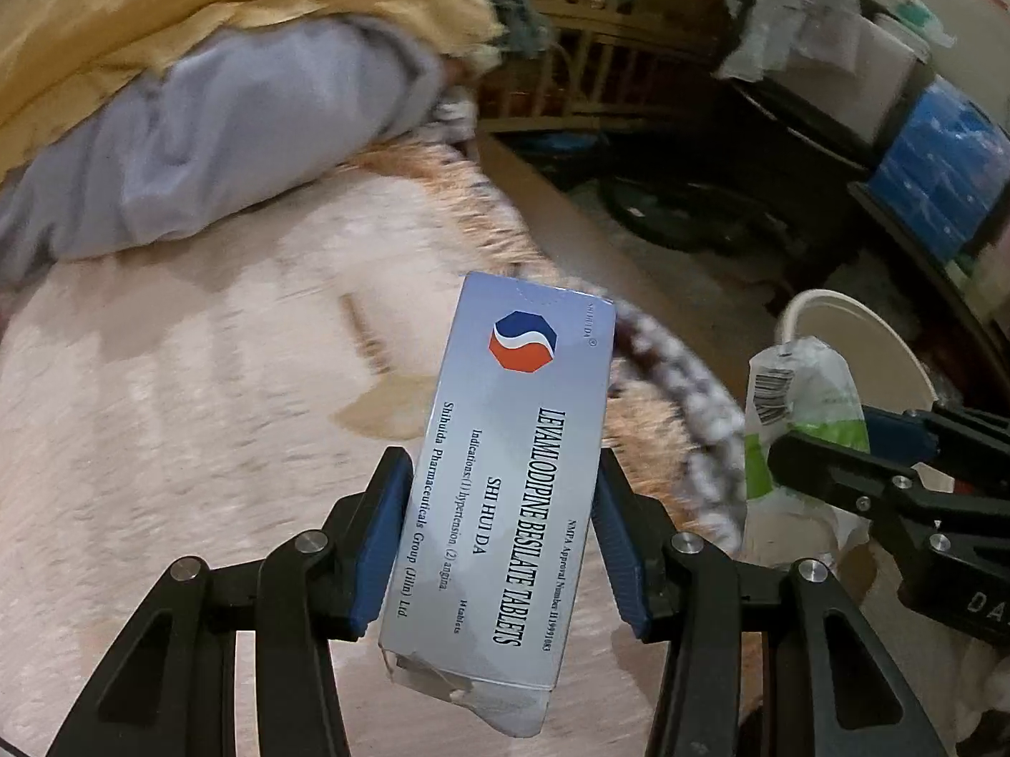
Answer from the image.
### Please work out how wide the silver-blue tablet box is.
4.4 cm

